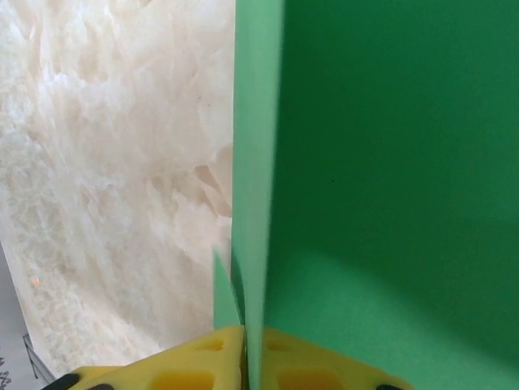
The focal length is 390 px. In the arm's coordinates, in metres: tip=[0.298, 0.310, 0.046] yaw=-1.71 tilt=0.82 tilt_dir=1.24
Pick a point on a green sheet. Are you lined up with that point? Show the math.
Green sheet: pixel (398, 77)
Going straight down, the gripper lands at: (316, 298)
Gap right in the picture ≈ 0.016 m
Gap up in the picture ≈ 0.061 m
Picture right, in the arm's axes = (cos(yaw), sin(yaw)) = (cos(-1.71), sin(-1.71)) = (-0.139, -0.990)
Picture up, in the arm's axes = (-sin(yaw), cos(yaw)) = (0.990, -0.139)
Move = gap right × picture right + gap up × picture up = 0.016 × (-0.139, -0.990) + 0.061 × (0.990, -0.139) = (0.058, -0.024) m
Goal = tip + move = (0.298, 0.310) + (0.058, -0.024) = (0.356, 0.286) m
Length of the move = √(0.058² + (-0.024)²) = 0.063 m
Lined up (within 0.02 m)? 0.063 ≥ 0.02, so no
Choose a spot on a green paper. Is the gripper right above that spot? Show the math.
Green paper: pixel (225, 306)
Going straight down, the gripper lands at: (316, 298)
Gap right in the picture ≈ -0.051 m
Gap up in the picture ≈ -0.031 m
Picture right, in the arm's axes = (cos(yaw), sin(yaw)) = (cos(-1.71), sin(-1.71)) = (-0.139, -0.990)
Picture up, in the arm's axes = (-sin(yaw), cos(yaw)) = (0.990, -0.139)
Move = gap right × picture right + gap up × picture up = -0.051 × (-0.139, -0.990) + (-0.031) × (0.990, -0.139) = (-0.024, 0.055) m
Goal = tip + move = (0.298, 0.310) + (-0.024, 0.055) = (0.274, 0.365) m
Length of the move = √((-0.024)² + 0.055²) = 0.060 m
Lined up (within 0.02 m)? 0.060 ≥ 0.02, so no
